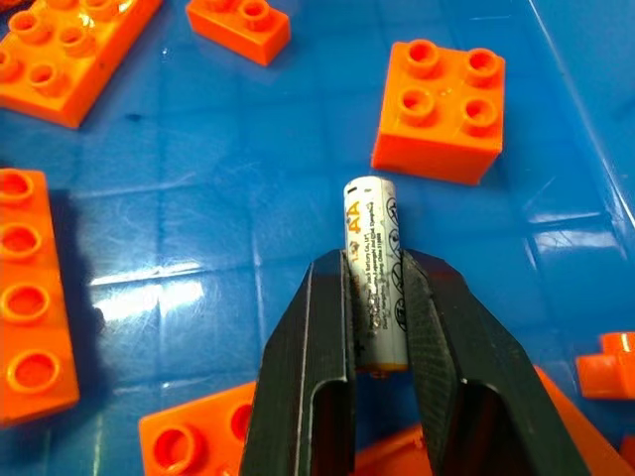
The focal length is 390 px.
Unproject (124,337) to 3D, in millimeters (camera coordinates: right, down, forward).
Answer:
(-50, 26, 102)

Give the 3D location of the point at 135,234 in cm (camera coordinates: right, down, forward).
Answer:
(-5.2, -0.1, 11.3)

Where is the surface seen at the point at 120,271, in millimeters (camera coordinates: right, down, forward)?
(-54, 9, 109)

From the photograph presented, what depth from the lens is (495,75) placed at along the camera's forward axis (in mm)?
108

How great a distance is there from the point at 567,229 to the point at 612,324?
0.093ft

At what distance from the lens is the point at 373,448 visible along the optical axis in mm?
87

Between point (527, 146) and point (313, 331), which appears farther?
point (527, 146)

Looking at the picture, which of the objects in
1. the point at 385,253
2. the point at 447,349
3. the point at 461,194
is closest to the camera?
the point at 447,349

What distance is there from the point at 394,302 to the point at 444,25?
11.5 cm

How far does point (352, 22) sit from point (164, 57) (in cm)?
7.1

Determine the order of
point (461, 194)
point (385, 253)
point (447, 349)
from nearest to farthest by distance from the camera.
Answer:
1. point (447, 349)
2. point (385, 253)
3. point (461, 194)

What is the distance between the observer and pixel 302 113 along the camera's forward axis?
130mm

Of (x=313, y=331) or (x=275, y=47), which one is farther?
(x=275, y=47)

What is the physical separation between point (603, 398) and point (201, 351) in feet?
0.329

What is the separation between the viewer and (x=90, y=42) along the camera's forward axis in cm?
12.4

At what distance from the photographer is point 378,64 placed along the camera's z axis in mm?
139

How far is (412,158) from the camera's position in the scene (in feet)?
0.372

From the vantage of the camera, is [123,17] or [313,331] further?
[123,17]

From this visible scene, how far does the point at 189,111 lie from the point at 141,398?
0.088m

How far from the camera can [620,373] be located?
3.54 inches

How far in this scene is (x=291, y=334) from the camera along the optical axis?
7.1cm

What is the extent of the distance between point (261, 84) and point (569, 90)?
10.5 cm

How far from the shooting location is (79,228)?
0.113 metres
